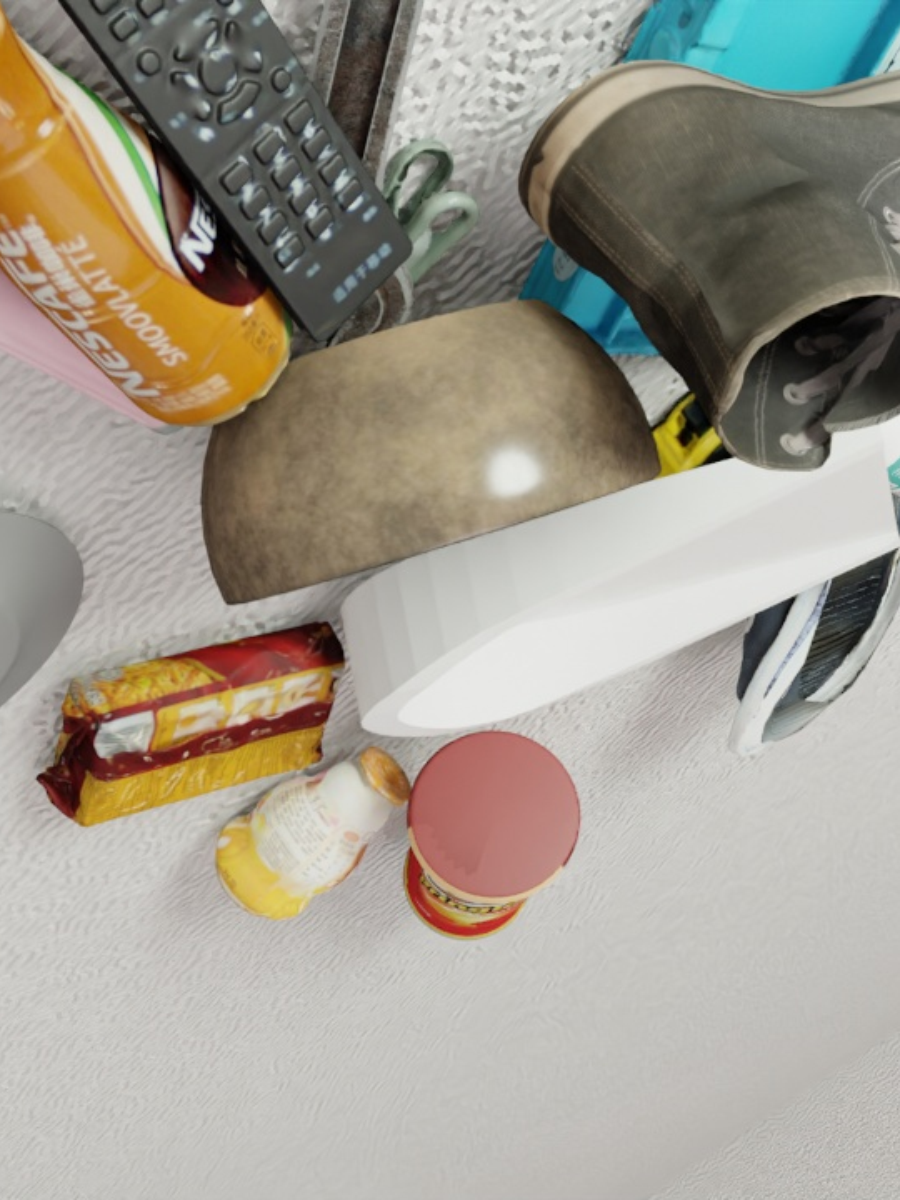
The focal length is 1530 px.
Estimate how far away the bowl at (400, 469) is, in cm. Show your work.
Edge pixels: (199, 504), (623, 373)
Real span across the line of sight ≈ 15.7 cm
Span in pixels = √((623 − 199)² + (504 − 373)²) = 444 px
Depth = focal length × real span ÷ span in pixels = 1530 × 15.7 ÷ 444 = 54.1 cm
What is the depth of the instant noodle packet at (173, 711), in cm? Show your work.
Edge pixels: (38, 775), (334, 695)
Real span across the line of sight ≈ 14.1 cm
Span in pixels = √((334 − 38)² + (775 − 695)²) = 307 px
Depth = focal length × real span ÷ span in pixels = 1530 × 14.1 ÷ 307 = 70.3 cm
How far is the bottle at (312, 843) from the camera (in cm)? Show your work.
Edge pixels: (230, 895), (398, 763)
Real span across the line of sight ≈ 11.4 cm
Span in pixels = √((398 − 230)² + (895 − 763)²) = 214 px
Depth = focal length × real span ÷ span in pixels = 1530 × 11.4 ÷ 214 = 81.5 cm
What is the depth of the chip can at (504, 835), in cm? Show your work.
Edge pixels: (482, 730), (482, 937)
Real span across the line of sight ≈ 11.5 cm
Span in pixels = 937 − 730 = 207 px
Depth = focal length × real span ÷ span in pixels = 1530 × 11.5 ÷ 207 = 85.0 cm
